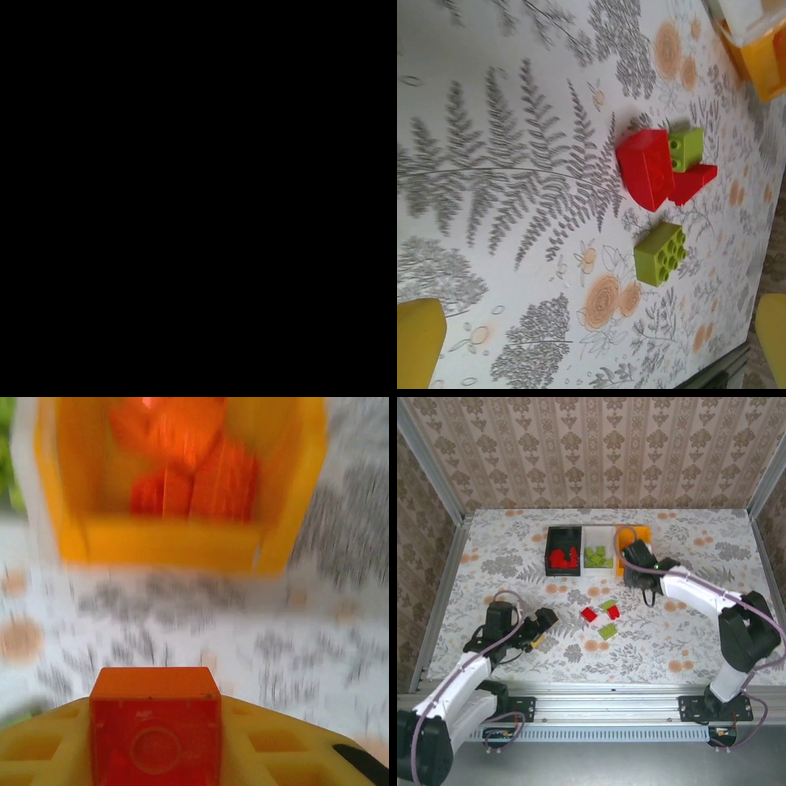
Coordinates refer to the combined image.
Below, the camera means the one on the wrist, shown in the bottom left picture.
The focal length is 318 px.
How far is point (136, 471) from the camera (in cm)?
20.5
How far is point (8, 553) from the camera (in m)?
0.17
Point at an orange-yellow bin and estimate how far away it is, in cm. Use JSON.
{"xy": [172, 543], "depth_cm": 16.2}
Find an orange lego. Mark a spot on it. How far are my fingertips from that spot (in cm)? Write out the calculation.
Where the fingertips would meet: pixel (154, 711), depth ≈ 9.3 cm
Orange lego: pixel (155, 737), depth ≈ 7.5 cm
Forward = object depth - fingertip depth = 7.5 - 9.3 = -1.8 cm
Right of the fingertips ≈ 0.0 cm
Down from the fingertips ≈ -0.1 cm
Total distance = √(forward² + right² + down²) = √((-1.8)² + 0.0² + (-0.1)²) = 1.8 cm
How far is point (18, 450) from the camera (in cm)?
13.4
